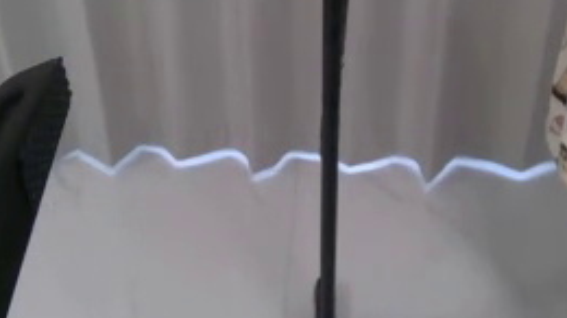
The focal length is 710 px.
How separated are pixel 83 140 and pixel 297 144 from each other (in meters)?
0.528

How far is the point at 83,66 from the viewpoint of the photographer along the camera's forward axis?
1598 mm

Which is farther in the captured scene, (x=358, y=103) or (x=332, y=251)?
(x=358, y=103)

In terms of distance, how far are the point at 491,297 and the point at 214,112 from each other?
0.764 m

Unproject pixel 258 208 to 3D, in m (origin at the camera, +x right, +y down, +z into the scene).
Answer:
(-0.056, 0.111, 1.638)

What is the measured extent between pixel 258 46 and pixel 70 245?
1.972 feet

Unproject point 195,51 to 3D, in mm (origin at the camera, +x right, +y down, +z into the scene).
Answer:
(-202, -250, 1616)

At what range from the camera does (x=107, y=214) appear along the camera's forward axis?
1.614 metres

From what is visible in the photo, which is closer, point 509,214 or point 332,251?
point 332,251

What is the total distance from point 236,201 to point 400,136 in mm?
432

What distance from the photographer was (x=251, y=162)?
1.743 m

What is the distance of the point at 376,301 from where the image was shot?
1410 mm

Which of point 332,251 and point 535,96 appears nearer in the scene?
point 332,251

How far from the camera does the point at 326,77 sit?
928mm

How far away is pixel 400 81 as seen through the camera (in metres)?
1.651

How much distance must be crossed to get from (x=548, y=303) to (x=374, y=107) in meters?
0.582

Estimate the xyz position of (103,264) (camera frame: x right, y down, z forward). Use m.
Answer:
(-0.375, 0.220, 1.493)

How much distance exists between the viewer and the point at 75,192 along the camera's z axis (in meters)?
1.675

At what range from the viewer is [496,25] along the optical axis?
5.061 feet

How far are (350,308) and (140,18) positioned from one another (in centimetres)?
77.7

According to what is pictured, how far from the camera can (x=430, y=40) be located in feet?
5.145
